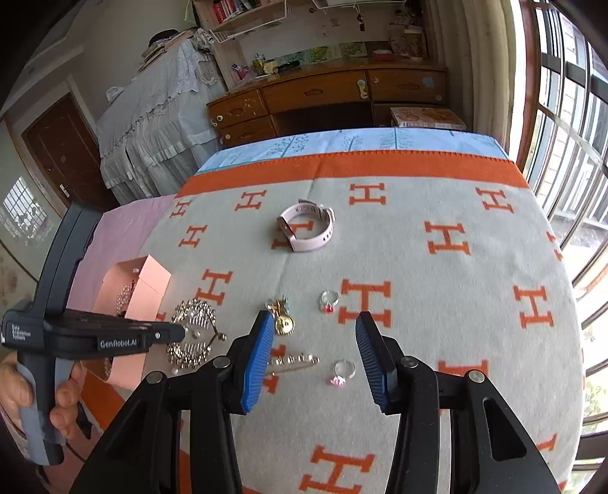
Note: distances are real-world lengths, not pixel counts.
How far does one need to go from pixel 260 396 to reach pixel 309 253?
151mm

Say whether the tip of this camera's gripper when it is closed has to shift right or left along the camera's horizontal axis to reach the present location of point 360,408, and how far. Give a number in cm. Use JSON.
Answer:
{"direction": "right", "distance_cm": 3.4}

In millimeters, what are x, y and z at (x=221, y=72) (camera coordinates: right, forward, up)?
(-572, 993, 1159)

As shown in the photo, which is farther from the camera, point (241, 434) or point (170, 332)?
point (170, 332)

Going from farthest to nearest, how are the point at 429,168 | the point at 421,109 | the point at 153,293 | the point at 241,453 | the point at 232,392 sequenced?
the point at 421,109 > the point at 429,168 > the point at 153,293 > the point at 241,453 > the point at 232,392

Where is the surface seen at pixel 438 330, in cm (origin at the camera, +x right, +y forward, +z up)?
(10.3, 16.7, -5.7)

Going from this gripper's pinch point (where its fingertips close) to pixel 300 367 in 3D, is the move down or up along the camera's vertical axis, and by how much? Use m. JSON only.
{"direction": "down", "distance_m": 0.052}

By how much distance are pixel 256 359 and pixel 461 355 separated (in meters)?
0.160

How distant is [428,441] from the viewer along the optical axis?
0.133 feet

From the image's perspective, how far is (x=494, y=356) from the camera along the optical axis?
0.452ft

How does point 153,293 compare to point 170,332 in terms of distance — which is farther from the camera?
point 153,293

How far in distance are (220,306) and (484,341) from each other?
0.853 feet

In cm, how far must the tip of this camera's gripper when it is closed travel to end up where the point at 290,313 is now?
8.6

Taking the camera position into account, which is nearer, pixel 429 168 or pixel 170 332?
pixel 170 332

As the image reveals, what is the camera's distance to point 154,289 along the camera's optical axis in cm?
25.4

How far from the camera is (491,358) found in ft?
0.451

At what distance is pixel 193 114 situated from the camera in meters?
1.009

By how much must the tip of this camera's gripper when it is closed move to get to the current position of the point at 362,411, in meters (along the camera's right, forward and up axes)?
(0.035, 0.017, -0.077)

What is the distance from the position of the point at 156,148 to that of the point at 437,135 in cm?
156.6

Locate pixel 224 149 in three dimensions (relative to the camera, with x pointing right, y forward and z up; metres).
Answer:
(-0.569, 1.267, 0.704)

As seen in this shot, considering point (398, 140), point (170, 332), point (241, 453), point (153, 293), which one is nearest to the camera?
point (241, 453)

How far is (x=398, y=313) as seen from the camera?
186 mm

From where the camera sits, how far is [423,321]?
0.176 meters

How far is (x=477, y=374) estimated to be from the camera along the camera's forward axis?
62 millimetres

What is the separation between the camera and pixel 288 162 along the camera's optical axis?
1.243ft

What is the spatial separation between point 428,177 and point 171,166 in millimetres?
1567

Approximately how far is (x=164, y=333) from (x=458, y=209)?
0.338 metres
